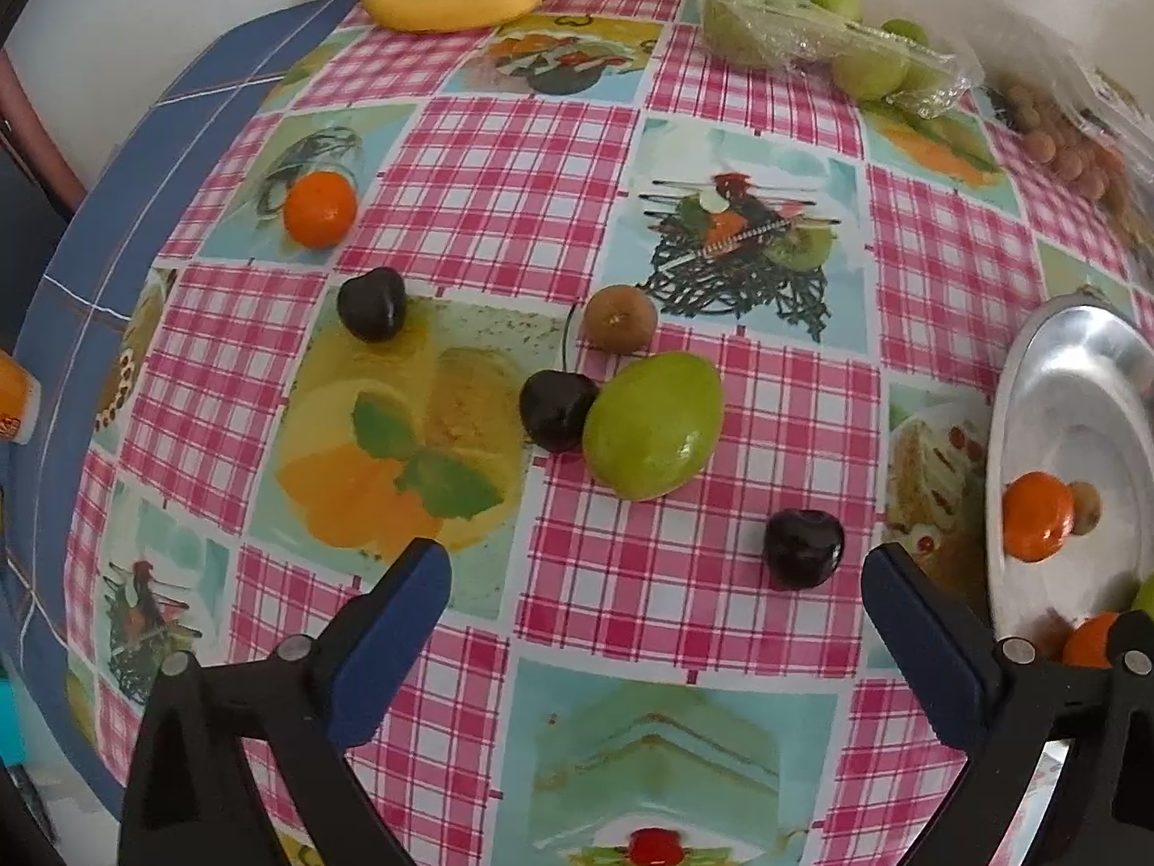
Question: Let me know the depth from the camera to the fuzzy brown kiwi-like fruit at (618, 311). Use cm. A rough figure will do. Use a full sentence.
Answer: The distance between the lens and the fuzzy brown kiwi-like fruit at (618, 311) is 17 cm.

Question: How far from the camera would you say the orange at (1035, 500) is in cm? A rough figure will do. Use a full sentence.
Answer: The orange at (1035, 500) lies at roughly 15 cm from the camera.

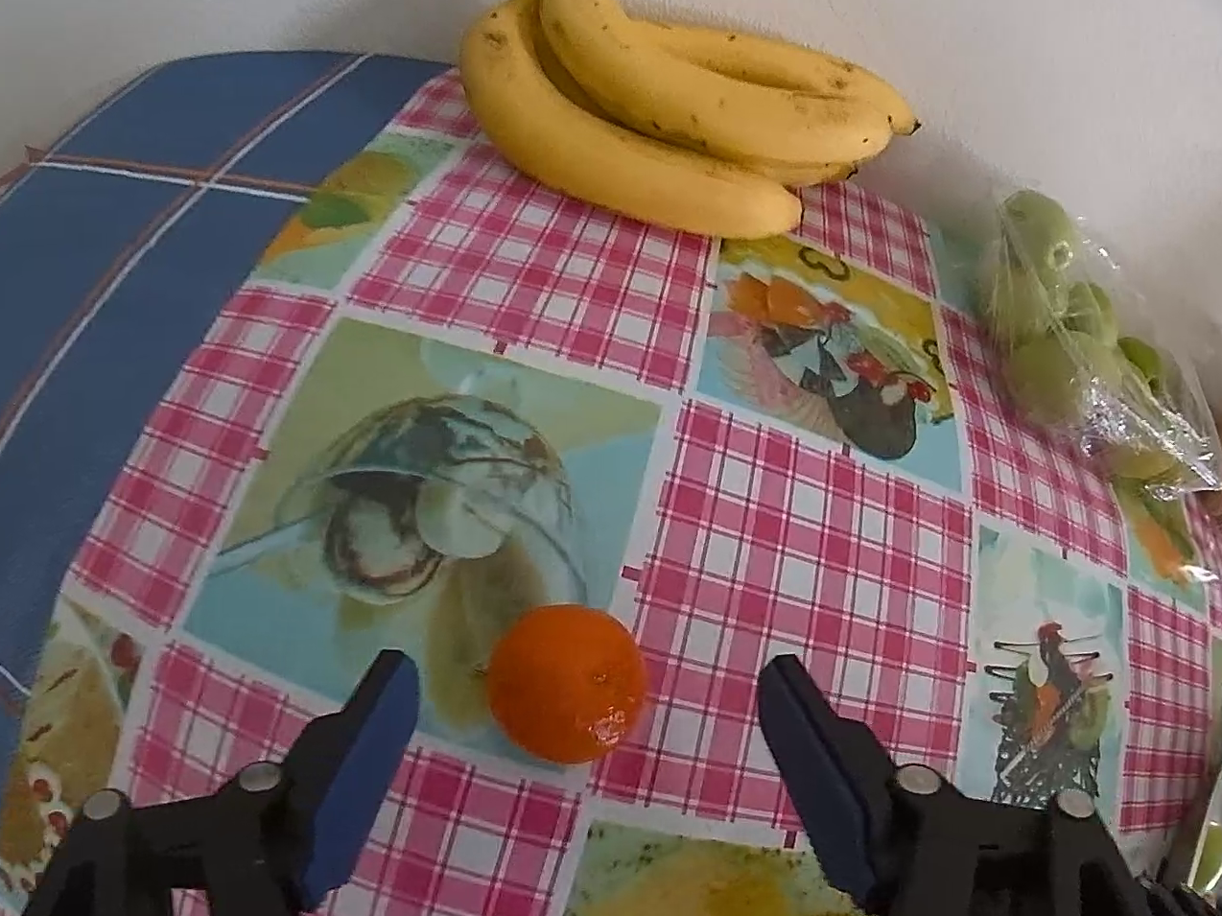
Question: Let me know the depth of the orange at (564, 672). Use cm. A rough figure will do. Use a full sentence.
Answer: The distance between the lens and the orange at (564, 672) is 12 cm.

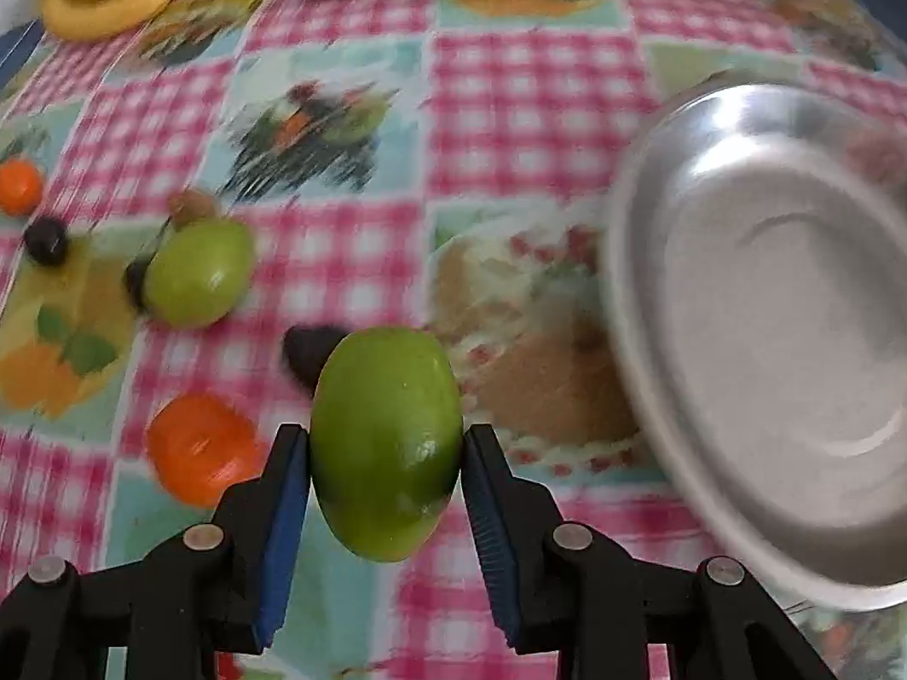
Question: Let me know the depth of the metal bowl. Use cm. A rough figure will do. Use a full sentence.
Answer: The distance between the lens and the metal bowl is 17 cm.

